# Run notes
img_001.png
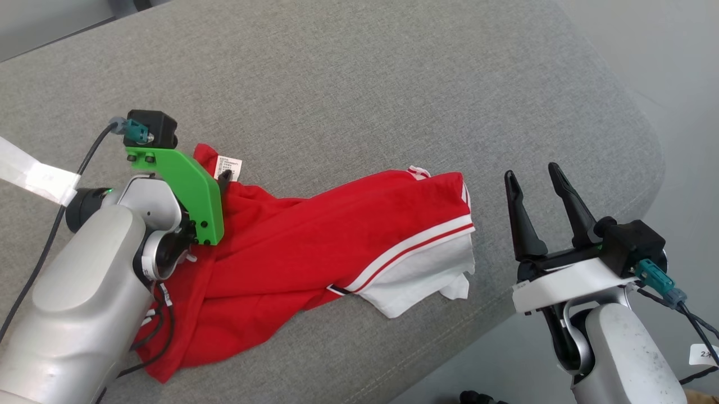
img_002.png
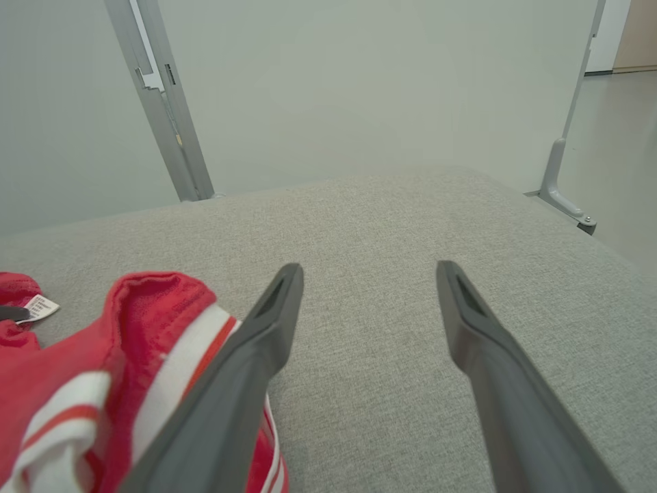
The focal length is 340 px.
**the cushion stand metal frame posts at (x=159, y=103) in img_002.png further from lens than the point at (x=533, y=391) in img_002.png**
Yes.

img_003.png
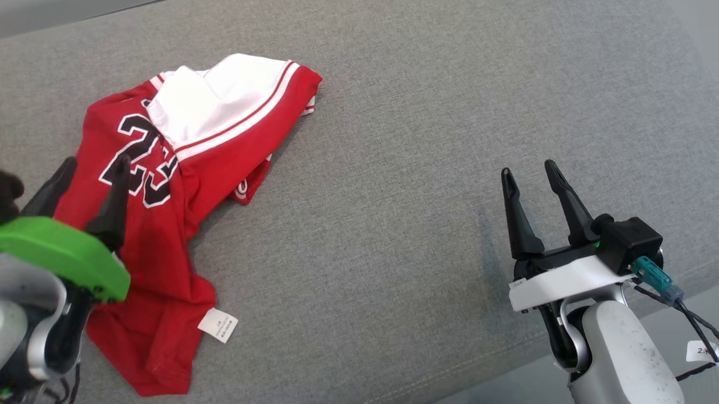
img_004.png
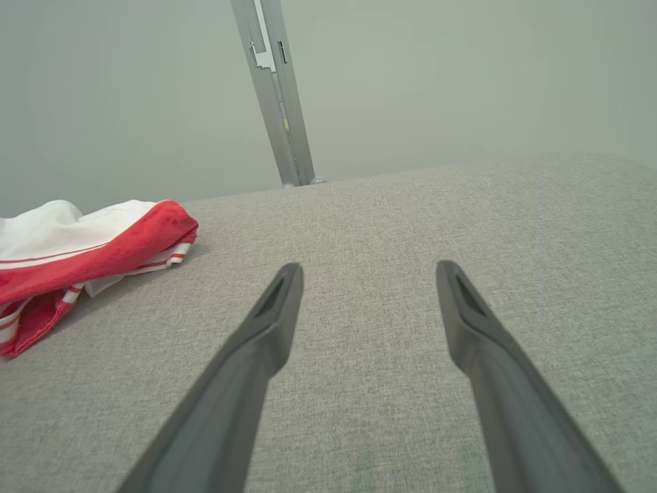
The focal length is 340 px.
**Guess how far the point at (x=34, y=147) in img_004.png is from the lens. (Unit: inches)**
27.2

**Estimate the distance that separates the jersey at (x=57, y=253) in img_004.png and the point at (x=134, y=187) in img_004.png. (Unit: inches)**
20.5

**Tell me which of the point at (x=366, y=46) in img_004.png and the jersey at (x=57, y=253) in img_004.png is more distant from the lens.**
point at (x=366, y=46) in img_004.png

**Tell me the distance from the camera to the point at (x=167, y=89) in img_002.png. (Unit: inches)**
25.5

